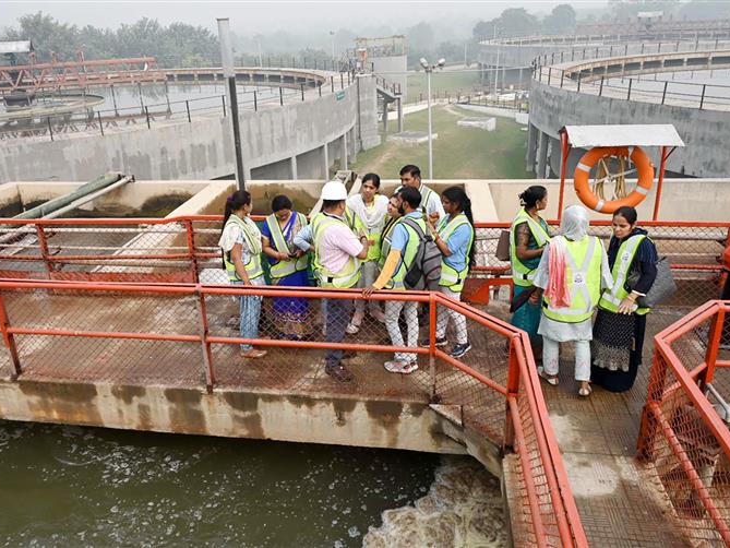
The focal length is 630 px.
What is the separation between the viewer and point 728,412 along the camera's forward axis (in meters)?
4.43

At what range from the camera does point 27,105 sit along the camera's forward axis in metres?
29.8

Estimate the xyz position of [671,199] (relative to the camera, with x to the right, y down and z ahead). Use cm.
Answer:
(557, -136, 1144)

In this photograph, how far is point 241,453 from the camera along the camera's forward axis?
6018 mm

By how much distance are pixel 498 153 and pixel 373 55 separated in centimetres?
1801

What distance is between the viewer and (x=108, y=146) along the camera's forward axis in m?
19.9

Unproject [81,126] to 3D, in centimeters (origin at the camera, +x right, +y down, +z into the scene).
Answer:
(-981, -511, 2181)

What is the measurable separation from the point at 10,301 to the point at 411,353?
17.3ft

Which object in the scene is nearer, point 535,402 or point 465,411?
point 535,402

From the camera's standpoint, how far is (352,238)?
523 centimetres

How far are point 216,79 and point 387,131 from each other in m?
13.2

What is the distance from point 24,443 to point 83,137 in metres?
15.6

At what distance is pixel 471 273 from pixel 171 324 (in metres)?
3.36

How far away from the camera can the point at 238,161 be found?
25.9 ft

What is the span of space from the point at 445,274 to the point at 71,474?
3879 mm

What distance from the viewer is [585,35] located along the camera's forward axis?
252ft

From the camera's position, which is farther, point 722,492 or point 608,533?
point 722,492

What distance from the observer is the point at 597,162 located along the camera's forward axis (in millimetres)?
8409

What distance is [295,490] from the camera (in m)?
5.59

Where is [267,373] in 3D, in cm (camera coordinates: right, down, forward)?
(-87, 90, 568)

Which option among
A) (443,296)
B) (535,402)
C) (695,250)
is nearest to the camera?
(535,402)

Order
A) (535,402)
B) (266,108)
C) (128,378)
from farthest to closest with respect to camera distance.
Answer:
(266,108) > (128,378) > (535,402)

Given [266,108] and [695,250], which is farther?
[266,108]
